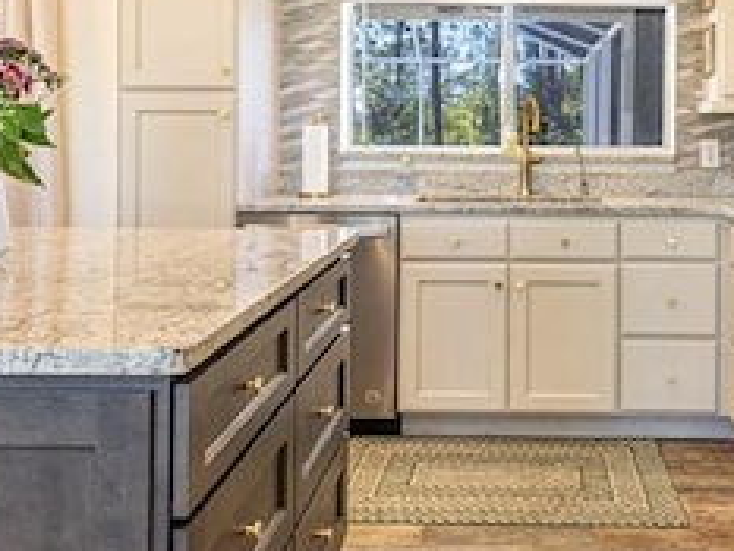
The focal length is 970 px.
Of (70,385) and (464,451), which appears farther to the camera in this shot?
(464,451)

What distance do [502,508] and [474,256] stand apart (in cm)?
98

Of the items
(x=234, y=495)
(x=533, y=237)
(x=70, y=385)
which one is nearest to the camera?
(x=70, y=385)

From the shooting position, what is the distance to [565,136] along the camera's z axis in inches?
165

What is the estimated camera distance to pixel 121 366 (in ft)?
4.12

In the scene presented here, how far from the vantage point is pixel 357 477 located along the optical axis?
3489 mm

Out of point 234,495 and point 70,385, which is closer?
point 70,385

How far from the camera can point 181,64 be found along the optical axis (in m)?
3.75

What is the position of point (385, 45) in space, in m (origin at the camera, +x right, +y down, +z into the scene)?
(0.09, -1.03, 4.27)

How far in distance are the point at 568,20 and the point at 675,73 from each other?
1.75 ft

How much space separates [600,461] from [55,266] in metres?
2.20

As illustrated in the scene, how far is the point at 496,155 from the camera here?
425cm

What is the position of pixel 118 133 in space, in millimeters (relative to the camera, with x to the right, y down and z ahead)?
(-931, -560, 3843)

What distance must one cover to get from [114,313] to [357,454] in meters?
2.30

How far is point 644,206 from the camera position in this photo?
3.63 meters

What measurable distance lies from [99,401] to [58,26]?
2856mm

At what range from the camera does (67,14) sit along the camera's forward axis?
12.5ft

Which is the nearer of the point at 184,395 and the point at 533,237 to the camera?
the point at 184,395

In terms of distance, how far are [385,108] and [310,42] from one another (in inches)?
17.6

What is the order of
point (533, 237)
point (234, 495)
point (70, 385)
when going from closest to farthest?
point (70, 385), point (234, 495), point (533, 237)

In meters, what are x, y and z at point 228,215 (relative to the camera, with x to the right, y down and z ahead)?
(-0.50, -0.24, 3.78)

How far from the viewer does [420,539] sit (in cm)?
296

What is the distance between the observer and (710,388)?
3648 mm
